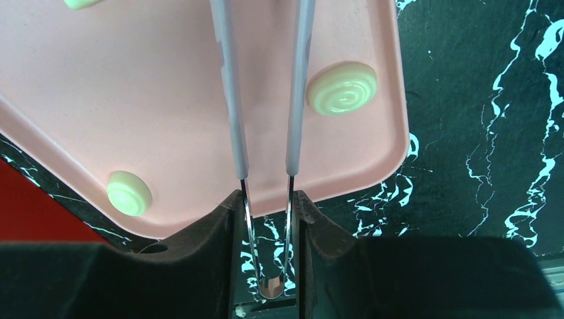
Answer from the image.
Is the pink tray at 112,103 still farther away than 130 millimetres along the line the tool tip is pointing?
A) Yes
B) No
B
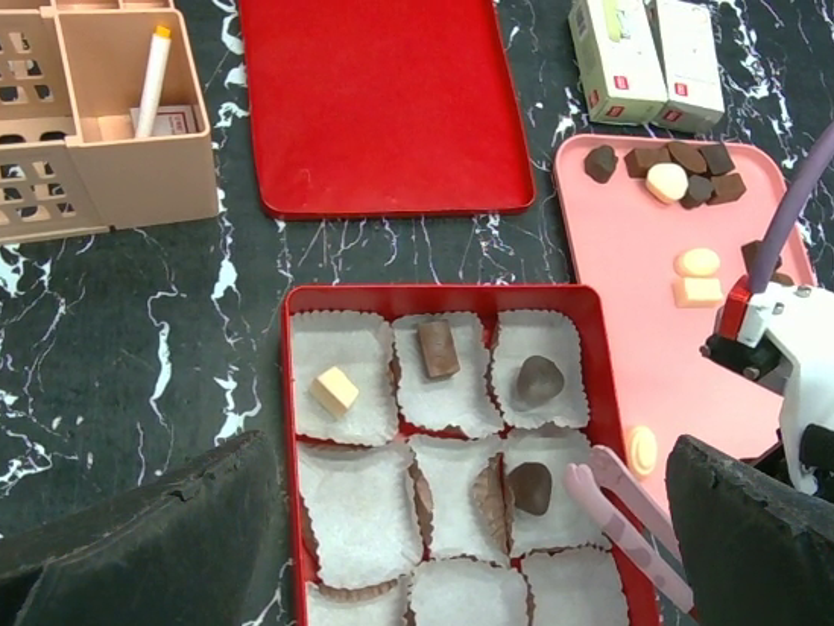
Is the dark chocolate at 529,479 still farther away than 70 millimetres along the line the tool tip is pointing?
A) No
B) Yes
B
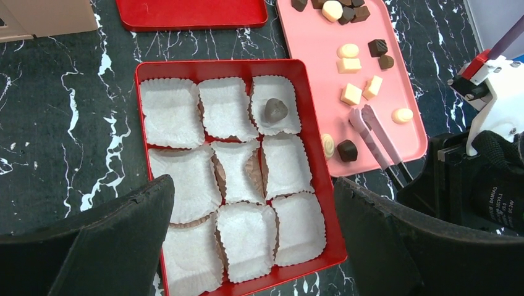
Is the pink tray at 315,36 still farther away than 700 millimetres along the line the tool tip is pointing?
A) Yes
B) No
B
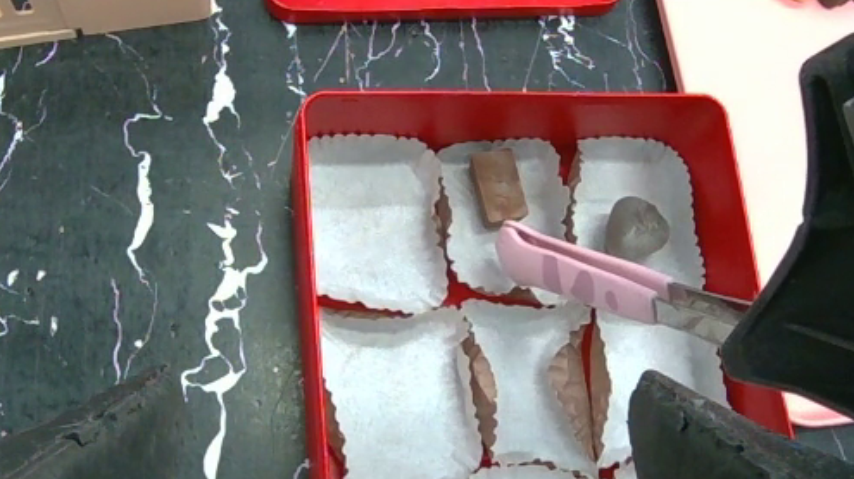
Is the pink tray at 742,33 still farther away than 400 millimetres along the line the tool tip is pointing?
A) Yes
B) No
B
